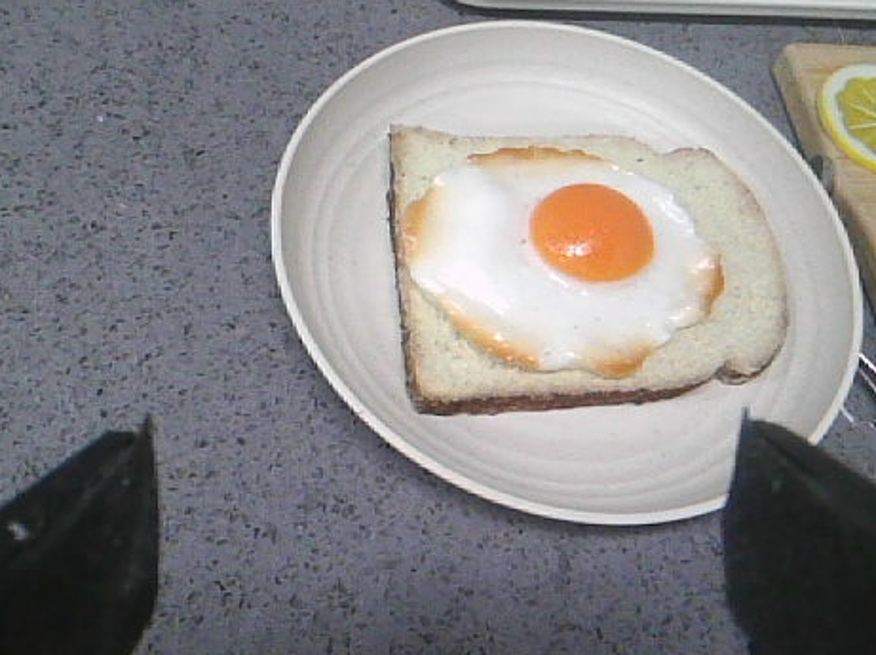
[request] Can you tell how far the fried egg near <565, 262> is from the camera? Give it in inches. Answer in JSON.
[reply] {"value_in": 12.0}
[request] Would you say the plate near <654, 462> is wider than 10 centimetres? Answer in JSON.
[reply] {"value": true}
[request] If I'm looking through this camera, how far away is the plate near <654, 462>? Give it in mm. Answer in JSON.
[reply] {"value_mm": 293}
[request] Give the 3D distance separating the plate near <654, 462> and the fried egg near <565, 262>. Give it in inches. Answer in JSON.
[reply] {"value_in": 2.7}
